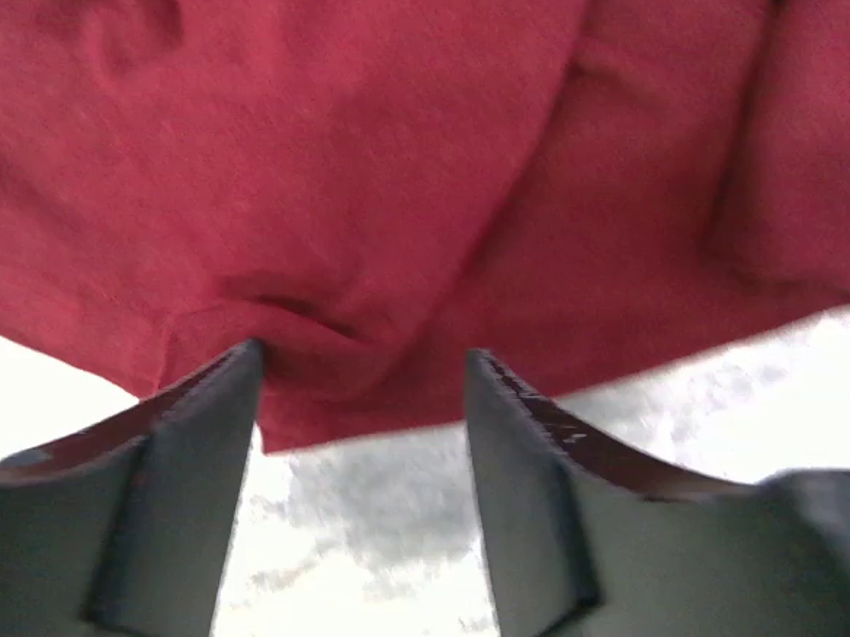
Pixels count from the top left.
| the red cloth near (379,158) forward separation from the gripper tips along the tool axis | 4.1 cm |
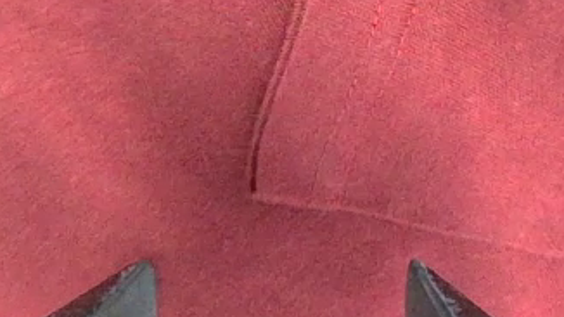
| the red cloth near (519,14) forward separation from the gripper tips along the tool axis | 4.0 cm |
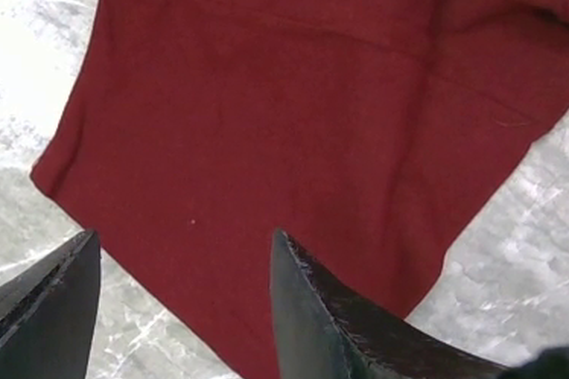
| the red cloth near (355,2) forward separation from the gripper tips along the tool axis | 15.0 cm |
